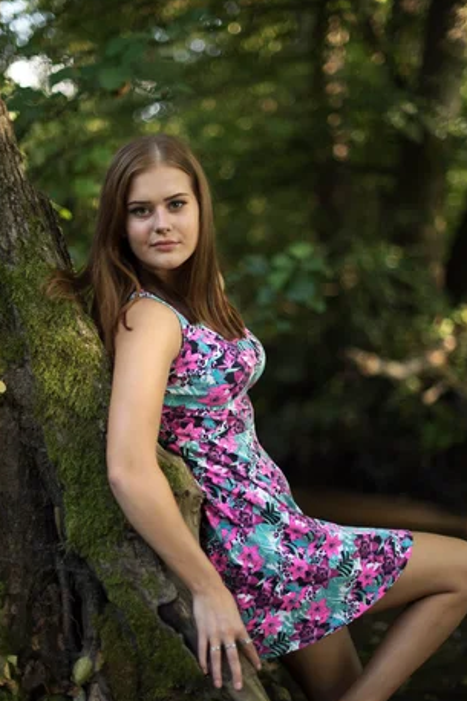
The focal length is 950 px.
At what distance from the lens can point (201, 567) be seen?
7.48 ft

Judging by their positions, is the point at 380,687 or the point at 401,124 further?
the point at 401,124

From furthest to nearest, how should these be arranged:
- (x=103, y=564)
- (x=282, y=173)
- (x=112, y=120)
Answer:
(x=282, y=173)
(x=112, y=120)
(x=103, y=564)

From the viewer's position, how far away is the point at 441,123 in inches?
295

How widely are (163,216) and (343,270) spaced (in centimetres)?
602

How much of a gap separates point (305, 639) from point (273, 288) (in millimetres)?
4253

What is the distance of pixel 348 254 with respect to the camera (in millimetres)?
8490

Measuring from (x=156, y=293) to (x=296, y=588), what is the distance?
3.02 feet

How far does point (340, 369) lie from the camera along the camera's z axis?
8934 millimetres

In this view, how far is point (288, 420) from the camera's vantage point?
911 cm

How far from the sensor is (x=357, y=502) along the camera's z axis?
8304mm

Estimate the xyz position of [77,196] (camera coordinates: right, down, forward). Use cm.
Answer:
(-100, -98, 605)

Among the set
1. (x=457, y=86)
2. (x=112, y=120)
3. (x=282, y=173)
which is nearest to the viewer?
(x=112, y=120)

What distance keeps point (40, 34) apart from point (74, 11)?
0.73 meters

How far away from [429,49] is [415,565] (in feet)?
20.2

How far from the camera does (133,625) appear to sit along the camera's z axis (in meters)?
2.41

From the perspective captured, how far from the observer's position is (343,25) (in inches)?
329

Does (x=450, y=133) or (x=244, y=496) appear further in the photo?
(x=450, y=133)

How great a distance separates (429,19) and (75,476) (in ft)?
21.3

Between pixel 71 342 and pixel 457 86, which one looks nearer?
pixel 71 342

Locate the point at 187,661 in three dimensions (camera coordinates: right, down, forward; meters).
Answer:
(-0.12, 0.79, 2.36)

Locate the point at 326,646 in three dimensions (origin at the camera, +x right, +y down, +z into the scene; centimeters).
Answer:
(28, 89, 282)

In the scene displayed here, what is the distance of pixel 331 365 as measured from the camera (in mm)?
9036
